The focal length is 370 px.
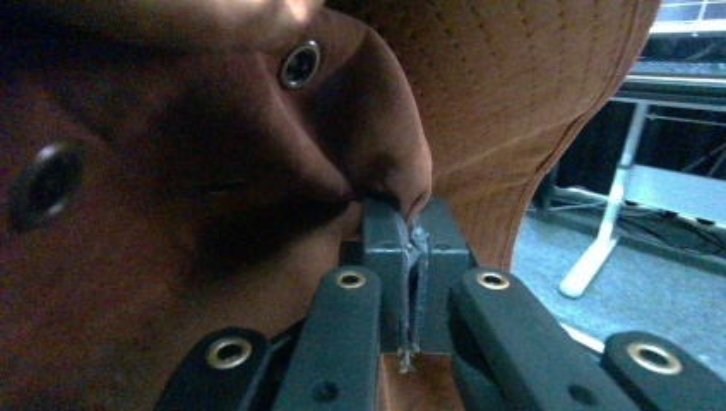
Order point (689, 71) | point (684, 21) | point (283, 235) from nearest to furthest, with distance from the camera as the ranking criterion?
point (283, 235)
point (689, 71)
point (684, 21)

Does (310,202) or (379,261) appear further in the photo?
(310,202)

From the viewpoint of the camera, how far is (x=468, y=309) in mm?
70

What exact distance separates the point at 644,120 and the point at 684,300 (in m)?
0.650

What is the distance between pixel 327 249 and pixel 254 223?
22mm

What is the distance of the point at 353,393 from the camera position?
4.9 cm

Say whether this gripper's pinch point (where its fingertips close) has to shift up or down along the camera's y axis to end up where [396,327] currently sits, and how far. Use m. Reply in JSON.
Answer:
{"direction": "down", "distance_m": 0.022}

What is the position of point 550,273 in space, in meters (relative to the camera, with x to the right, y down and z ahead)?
(0.745, 0.270, 1.468)

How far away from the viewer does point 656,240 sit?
1.578 metres

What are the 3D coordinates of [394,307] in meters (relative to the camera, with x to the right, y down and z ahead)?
(0.007, 0.023, 0.085)

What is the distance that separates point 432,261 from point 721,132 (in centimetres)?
189.6

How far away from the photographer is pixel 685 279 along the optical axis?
138.9cm

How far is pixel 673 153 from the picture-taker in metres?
1.513

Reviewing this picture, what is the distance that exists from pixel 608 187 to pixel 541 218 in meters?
0.331

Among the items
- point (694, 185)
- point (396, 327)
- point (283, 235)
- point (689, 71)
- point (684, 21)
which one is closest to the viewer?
point (396, 327)

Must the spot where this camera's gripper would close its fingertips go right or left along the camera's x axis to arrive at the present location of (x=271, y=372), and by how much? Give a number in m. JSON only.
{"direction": "left", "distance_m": 0.024}

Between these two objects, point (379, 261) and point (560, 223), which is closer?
point (379, 261)

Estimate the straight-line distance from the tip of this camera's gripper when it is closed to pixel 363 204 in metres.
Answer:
0.011

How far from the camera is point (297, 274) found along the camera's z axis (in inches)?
4.00

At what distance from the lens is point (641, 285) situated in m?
1.376

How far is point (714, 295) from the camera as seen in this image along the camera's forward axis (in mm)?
1314

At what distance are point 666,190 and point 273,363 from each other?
1.715 m

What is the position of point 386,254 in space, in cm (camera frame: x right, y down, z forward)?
(0.5, 1.1, 8.3)

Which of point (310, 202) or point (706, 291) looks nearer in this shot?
point (310, 202)

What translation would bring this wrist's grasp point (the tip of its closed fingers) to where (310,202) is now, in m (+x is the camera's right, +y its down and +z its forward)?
(-0.025, -0.007, 0.002)

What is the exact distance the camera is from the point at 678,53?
3.816ft

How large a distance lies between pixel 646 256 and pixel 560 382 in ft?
6.134
